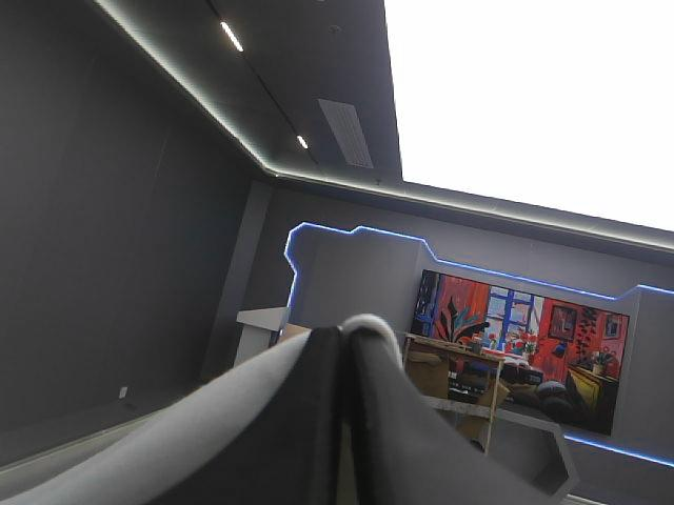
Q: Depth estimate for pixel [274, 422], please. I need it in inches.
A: Approximately 3.1 inches.
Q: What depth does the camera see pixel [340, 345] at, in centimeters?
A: I'd say 10.9 centimeters.
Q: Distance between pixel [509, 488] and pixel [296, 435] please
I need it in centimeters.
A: Best guess: 3.0 centimeters.
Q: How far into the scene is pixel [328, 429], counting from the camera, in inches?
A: Approximately 3.1 inches.
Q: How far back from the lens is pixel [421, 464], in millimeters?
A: 68 millimeters or so.
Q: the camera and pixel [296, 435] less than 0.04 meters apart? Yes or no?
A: No.
